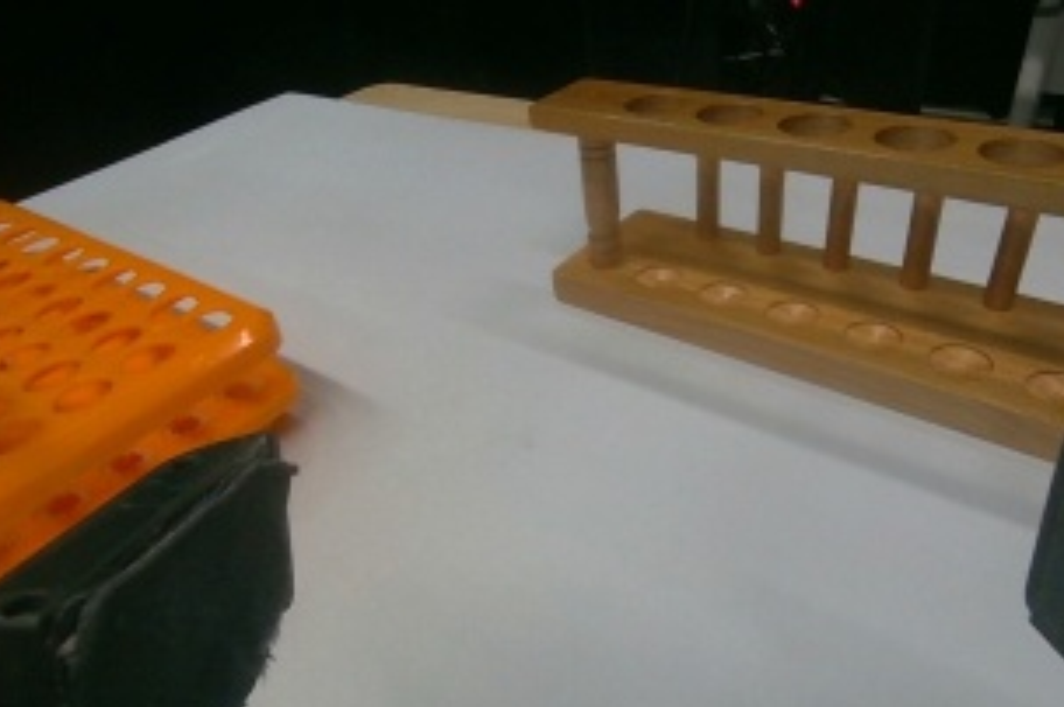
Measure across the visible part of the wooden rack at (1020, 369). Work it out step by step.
Real size ~ 9.1 cm
Edge pixels: (899, 408), (933, 119)
Apparent size = sqrt((933 - 899)**2 + (408 - 119)**2) = 291 px
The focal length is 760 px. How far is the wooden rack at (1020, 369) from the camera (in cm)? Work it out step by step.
Depth = focal length * real size / apparent size = 760 * 9.1 / 291 = 23.8 cm
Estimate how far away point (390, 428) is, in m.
0.28
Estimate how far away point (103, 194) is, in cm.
51.2
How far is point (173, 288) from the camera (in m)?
0.28
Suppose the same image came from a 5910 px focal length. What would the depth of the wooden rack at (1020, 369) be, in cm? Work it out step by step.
Depth = focal length * real size / apparent size = 5910 * 9.1 / 291 = 184.8 cm
